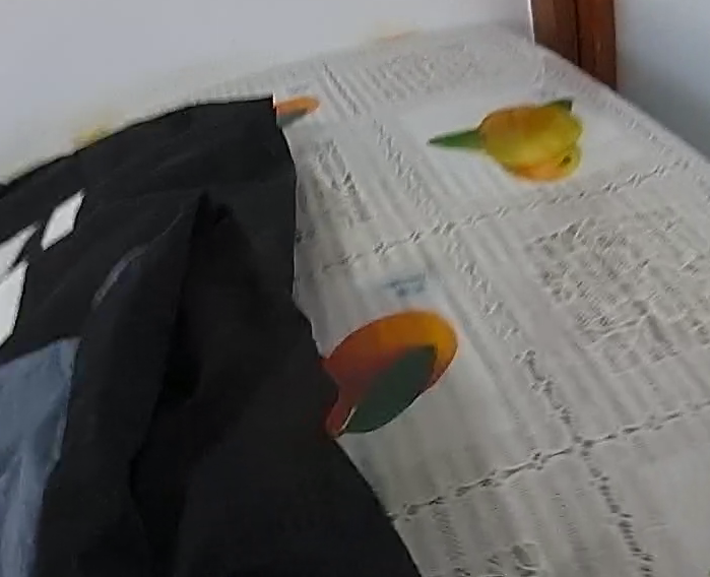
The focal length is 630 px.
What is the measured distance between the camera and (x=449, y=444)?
183 millimetres

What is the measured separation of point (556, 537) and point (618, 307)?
0.312 ft

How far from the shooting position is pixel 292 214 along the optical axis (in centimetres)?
26.7

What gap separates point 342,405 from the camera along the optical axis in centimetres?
20.3

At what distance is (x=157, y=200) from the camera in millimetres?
276

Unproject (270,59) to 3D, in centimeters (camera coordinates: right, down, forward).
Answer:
(-6.8, -19.3, 49.6)

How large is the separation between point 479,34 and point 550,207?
0.844ft

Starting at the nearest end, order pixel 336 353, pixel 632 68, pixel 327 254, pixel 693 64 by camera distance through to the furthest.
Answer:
pixel 336 353 < pixel 327 254 < pixel 693 64 < pixel 632 68

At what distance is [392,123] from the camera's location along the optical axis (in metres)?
0.353

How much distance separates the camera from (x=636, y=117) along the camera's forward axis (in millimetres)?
317

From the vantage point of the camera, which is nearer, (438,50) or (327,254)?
(327,254)

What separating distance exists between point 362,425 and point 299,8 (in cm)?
39.4

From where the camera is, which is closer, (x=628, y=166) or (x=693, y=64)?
(x=628, y=166)

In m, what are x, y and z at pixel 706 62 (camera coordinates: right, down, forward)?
(0.230, -0.165, 0.357)

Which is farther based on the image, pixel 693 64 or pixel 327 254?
pixel 693 64

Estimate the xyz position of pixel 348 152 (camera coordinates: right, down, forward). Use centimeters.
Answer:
(-0.3, -7.4, 33.4)

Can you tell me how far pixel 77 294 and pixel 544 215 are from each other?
19.3 cm

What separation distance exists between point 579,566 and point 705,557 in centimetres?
3.7

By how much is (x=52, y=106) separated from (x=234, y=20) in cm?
15.9

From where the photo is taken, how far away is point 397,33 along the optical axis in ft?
1.649

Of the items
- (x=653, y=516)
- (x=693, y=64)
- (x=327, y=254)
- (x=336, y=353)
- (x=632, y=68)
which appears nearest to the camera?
(x=653, y=516)

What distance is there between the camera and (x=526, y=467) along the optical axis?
6.76 inches

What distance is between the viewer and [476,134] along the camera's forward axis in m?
0.324
